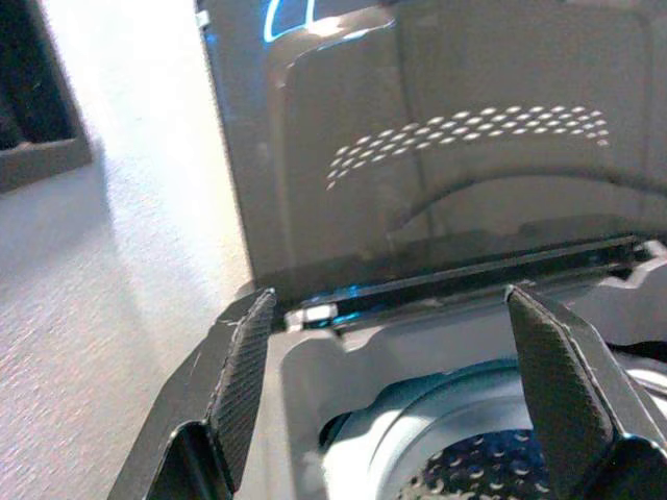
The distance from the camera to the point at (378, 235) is 39.1cm.
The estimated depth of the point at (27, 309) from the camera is 33.6cm.
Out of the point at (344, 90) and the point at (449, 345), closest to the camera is the point at (344, 90).
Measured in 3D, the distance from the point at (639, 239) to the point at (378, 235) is 26.8cm.
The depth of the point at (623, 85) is 37.4cm.
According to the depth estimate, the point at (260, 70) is 33.3cm from the camera.
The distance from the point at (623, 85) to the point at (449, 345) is 28.0cm.
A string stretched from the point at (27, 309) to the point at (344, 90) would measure 30.9cm.
